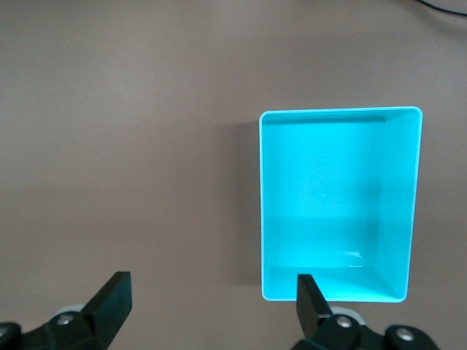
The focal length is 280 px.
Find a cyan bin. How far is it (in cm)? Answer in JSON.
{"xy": [411, 211], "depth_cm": 44.8}
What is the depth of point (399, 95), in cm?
50.8
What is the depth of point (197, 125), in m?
0.545
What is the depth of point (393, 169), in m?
0.503
